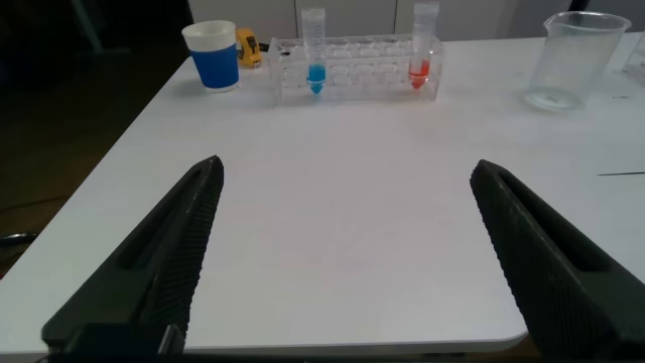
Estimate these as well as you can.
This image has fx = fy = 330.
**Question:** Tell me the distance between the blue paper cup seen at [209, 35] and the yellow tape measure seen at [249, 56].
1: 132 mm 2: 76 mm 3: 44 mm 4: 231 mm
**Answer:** 1

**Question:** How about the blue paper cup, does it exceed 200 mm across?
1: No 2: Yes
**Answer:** 1

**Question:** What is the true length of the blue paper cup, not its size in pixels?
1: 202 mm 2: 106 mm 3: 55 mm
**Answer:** 2

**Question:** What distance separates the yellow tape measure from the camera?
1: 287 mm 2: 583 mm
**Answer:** 2

